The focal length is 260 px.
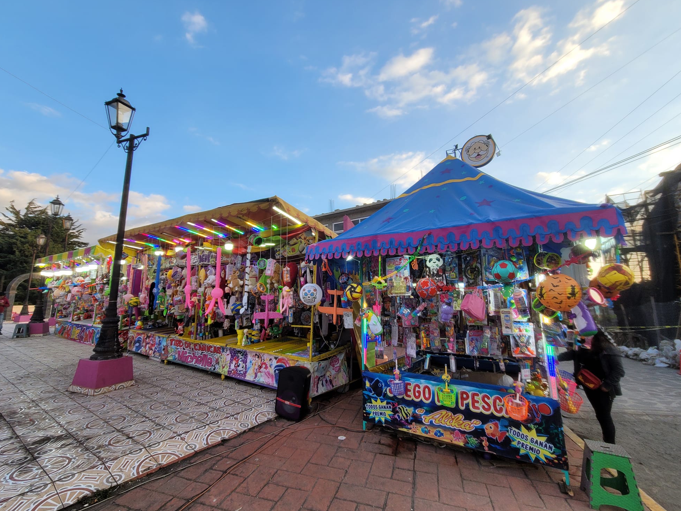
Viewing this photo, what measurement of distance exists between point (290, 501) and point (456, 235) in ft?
10.5

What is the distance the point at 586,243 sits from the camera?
307 cm

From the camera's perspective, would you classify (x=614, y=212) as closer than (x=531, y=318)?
Yes

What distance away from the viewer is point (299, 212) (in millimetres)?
4875

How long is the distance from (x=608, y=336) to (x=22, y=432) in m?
7.75

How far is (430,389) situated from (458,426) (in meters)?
0.47

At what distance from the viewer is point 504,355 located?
3.46 m

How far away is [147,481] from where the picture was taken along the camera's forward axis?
8.68ft

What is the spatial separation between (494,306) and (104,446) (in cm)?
507

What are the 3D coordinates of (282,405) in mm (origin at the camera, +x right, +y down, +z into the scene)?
(-885, 2313, 4050)

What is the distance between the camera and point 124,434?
11.2 ft

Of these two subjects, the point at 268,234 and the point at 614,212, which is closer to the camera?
the point at 614,212

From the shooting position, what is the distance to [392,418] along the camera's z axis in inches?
138

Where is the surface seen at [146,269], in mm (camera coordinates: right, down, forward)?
(-6207, 455, 8423)

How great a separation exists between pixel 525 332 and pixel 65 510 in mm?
4775

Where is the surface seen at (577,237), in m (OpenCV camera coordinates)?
(2.54, -0.19, 2.77)

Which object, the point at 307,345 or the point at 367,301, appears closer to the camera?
the point at 367,301

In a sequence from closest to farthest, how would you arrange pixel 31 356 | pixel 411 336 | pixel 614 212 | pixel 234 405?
pixel 614 212 < pixel 411 336 < pixel 234 405 < pixel 31 356

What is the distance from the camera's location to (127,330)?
8492 mm

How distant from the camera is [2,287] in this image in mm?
19620

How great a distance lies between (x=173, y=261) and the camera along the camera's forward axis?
25.7 feet

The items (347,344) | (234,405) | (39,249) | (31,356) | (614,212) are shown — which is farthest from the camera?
(39,249)

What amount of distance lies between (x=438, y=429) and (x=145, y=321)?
947 centimetres
